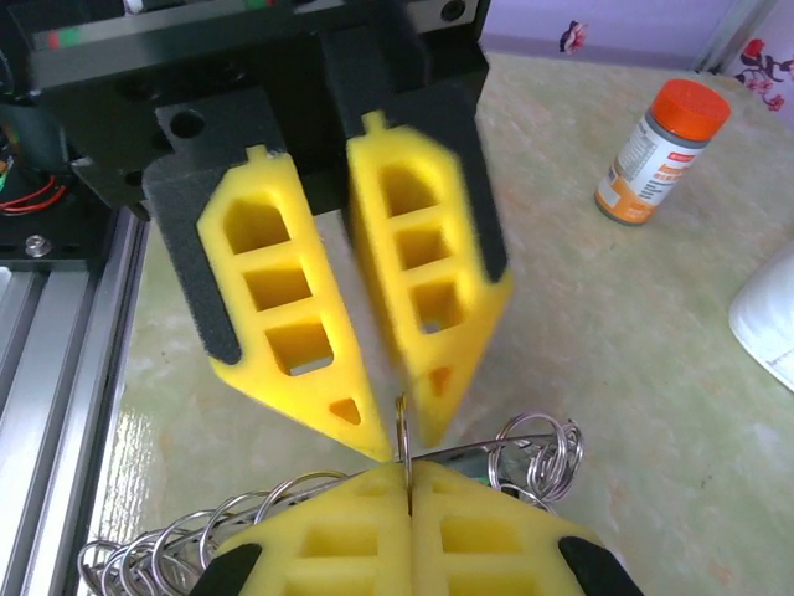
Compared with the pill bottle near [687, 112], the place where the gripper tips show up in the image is lower.
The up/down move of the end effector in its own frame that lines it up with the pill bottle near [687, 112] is 5 centimetres up.
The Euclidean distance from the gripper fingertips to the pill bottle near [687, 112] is 36 centimetres.
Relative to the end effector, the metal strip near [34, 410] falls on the left.
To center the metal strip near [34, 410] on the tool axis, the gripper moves 19 centimetres left and 9 centimetres down.
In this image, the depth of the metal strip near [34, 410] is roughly 25 centimetres.
